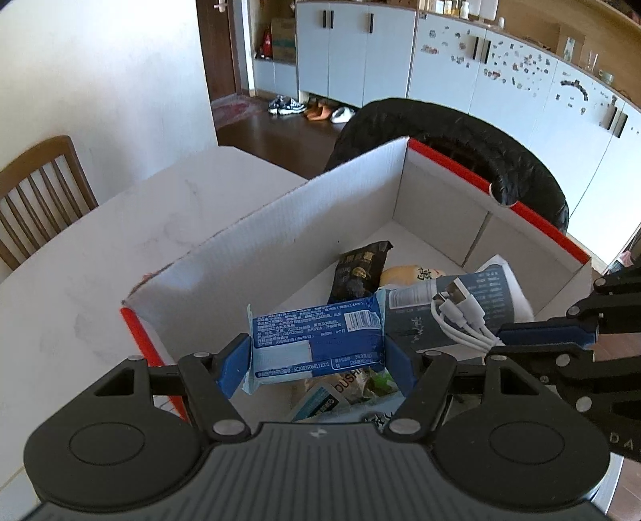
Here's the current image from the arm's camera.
Along the camera's viewing axis, point [161, 209] is 0.357 m out.
Of point [278, 146] and point [554, 289], the one in front from the camera's view is point [554, 289].
Point [464, 342] has a depth from the camera of 0.143 m.
Comparing how far point [355, 237] and point [109, 55] are from the camera, the farther is point [109, 55].
In camera coordinates, point [259, 101] has a depth of 2.436 m.
Measured point to point, point [161, 209] and point [278, 146] are 1.734 m apart.
Straight-line distance, point [355, 237] to point [259, 101]: 2.674 m.
